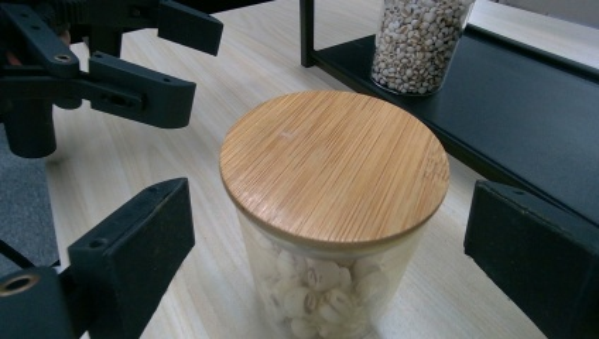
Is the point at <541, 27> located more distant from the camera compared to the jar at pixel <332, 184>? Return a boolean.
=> true
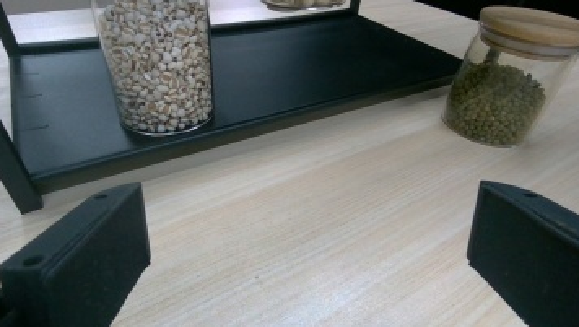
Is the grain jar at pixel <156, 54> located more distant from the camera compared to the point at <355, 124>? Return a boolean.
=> false
